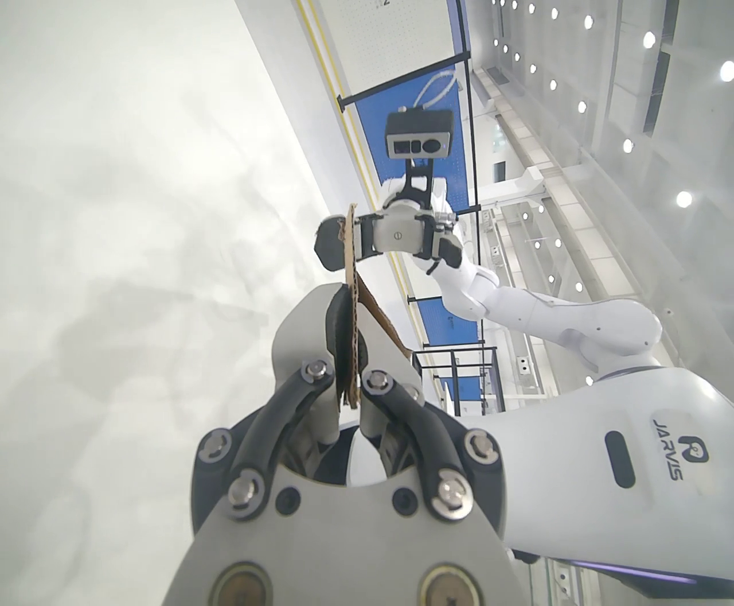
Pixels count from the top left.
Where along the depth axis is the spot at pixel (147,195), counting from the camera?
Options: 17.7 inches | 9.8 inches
9.8 inches
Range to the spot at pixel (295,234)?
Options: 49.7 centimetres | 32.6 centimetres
49.7 centimetres
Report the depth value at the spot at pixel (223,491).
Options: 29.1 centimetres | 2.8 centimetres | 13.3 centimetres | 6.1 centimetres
6.1 centimetres
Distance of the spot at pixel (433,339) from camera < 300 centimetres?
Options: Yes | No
No
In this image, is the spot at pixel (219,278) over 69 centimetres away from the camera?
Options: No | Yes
No
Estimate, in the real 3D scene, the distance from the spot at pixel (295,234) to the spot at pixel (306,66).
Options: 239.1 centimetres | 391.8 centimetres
239.1 centimetres
